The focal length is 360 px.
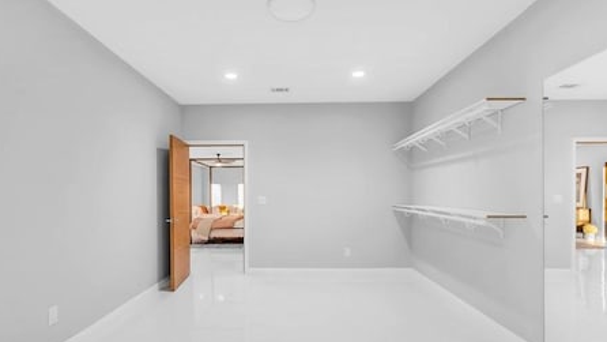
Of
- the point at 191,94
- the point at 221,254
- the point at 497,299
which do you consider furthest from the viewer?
the point at 221,254

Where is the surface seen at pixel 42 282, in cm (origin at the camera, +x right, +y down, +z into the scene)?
(-171, 73, 223)

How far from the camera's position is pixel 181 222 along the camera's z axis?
4637mm

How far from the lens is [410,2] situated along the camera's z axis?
8.40 feet

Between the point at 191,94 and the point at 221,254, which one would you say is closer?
the point at 191,94

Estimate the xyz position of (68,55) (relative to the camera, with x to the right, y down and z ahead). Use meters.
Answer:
(-1.72, -0.84, 2.63)

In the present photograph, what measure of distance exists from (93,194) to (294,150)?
2.85 meters

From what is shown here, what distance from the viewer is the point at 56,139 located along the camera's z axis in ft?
8.07

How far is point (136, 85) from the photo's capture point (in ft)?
12.4

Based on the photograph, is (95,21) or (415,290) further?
(415,290)

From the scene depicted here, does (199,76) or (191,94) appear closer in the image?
(199,76)

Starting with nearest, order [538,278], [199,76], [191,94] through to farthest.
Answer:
[538,278] < [199,76] < [191,94]

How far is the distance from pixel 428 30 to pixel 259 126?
9.15 feet

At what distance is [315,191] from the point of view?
521cm

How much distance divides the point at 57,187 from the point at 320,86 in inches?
117

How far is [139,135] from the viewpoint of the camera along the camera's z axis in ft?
12.6

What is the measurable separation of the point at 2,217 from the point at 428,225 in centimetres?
420

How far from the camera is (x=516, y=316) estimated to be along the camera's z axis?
8.93ft

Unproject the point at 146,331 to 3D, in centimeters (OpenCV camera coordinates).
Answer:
(-132, 135, 287)

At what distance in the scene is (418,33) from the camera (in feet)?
9.97

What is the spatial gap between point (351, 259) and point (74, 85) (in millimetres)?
3934

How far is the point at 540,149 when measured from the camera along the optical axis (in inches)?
97.9

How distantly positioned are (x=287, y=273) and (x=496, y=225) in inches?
114
